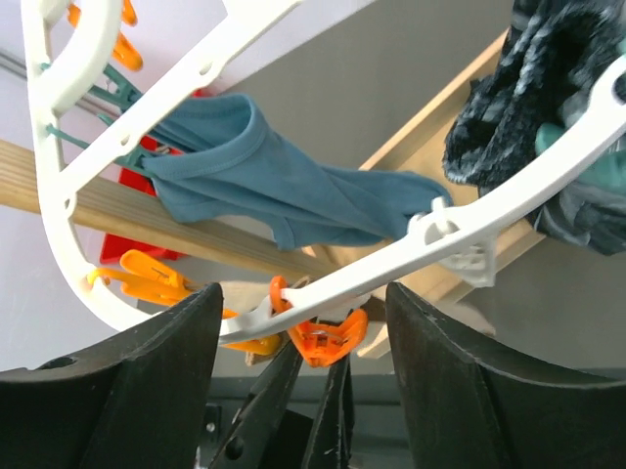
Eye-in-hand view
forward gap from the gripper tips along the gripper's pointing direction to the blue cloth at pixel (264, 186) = 6.6 inches
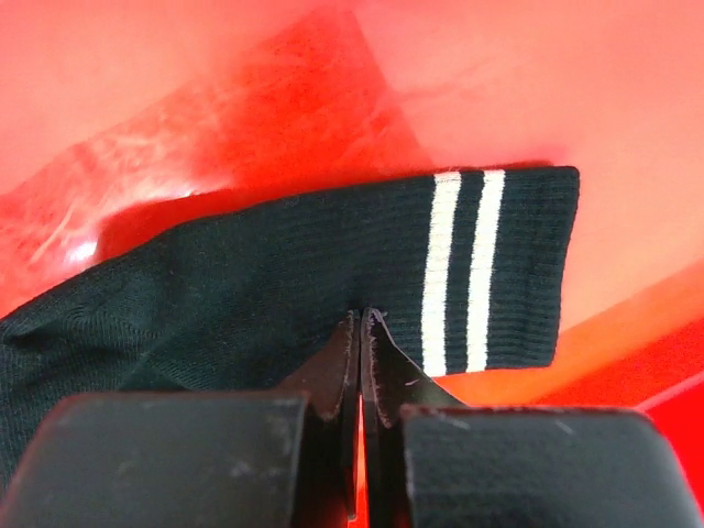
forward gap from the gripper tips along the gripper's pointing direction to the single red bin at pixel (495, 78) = 1.9 inches
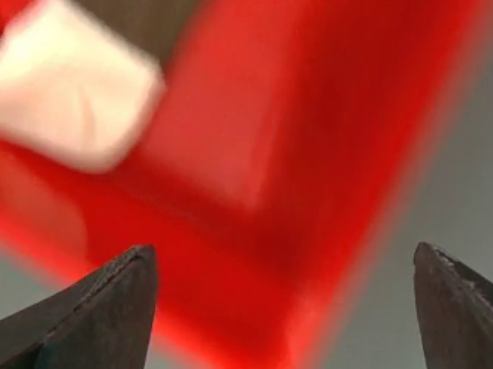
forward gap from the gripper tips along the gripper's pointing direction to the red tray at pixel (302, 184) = 3.6 inches
